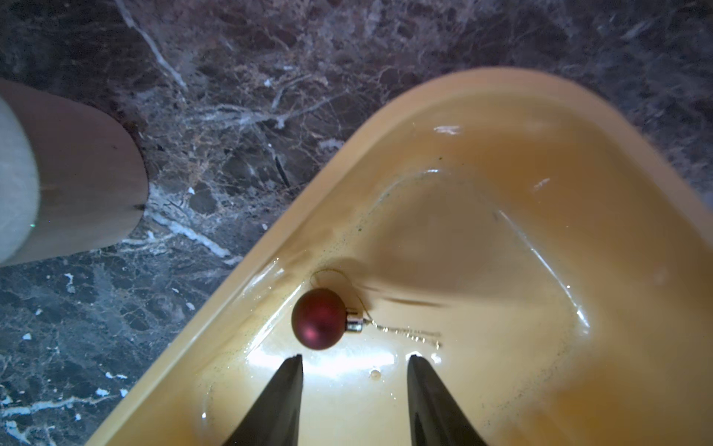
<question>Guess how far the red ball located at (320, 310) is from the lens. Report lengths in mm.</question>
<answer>Somewhere near 122 millimeters.</answer>
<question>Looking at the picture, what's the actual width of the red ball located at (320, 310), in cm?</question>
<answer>It measures about 2.7 centimeters.</answer>
